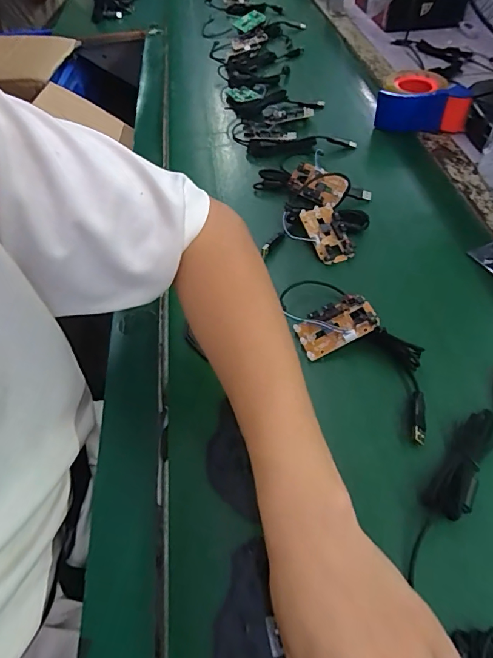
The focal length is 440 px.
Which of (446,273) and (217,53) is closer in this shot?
(446,273)

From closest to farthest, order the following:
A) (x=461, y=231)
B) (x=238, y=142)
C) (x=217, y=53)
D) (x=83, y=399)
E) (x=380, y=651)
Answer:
(x=380, y=651) → (x=83, y=399) → (x=461, y=231) → (x=238, y=142) → (x=217, y=53)

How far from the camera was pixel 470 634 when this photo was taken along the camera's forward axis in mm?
304

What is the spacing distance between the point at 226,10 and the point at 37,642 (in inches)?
53.91

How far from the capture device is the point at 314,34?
100.3 cm

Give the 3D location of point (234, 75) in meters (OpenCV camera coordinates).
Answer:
(-0.022, -0.519, 0.842)

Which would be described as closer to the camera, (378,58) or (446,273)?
(446,273)

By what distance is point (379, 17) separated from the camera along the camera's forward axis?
3.191 ft

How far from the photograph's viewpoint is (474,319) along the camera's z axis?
457mm

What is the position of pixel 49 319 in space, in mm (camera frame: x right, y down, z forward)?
(-148, -10, 339)

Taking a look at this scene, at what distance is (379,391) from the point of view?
412mm

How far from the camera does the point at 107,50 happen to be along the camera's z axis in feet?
3.734

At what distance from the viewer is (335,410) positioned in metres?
0.415

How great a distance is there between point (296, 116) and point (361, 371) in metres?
0.504

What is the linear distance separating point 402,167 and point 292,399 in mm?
494

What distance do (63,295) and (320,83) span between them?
0.734 metres

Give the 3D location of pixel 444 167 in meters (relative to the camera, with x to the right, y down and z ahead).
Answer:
(0.298, -0.244, 0.621)

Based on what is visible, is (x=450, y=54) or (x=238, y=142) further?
(x=450, y=54)

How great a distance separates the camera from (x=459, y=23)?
95.7 cm

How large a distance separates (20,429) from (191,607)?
0.587ft

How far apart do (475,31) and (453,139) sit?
1.608 ft

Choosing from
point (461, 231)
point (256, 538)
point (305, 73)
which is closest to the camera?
point (256, 538)

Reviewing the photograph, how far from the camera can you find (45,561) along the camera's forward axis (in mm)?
371
